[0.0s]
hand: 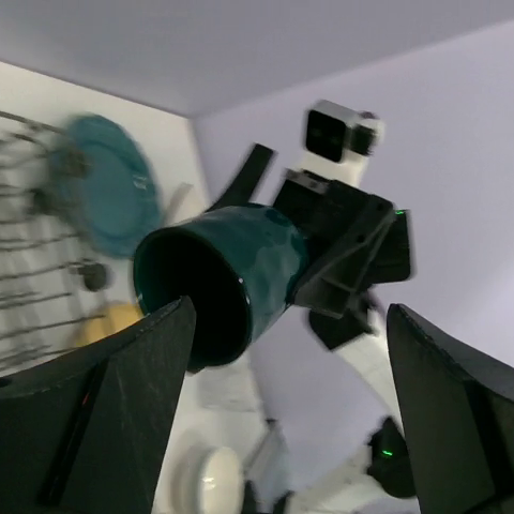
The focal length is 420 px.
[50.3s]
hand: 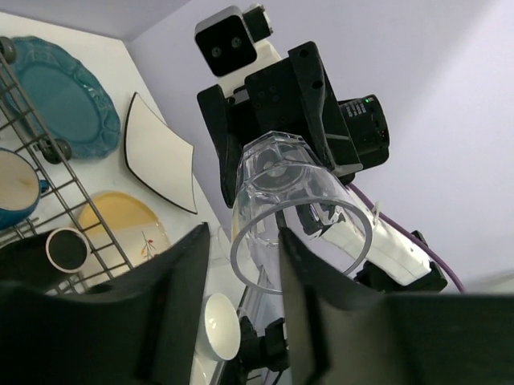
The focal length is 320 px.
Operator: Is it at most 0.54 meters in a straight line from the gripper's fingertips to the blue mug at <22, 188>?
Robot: Yep.
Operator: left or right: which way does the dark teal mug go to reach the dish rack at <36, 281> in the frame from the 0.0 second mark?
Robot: Left.
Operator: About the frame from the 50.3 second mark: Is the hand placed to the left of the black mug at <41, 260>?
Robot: Nope.
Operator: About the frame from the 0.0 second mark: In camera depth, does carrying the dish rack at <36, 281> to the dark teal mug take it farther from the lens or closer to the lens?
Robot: Closer.
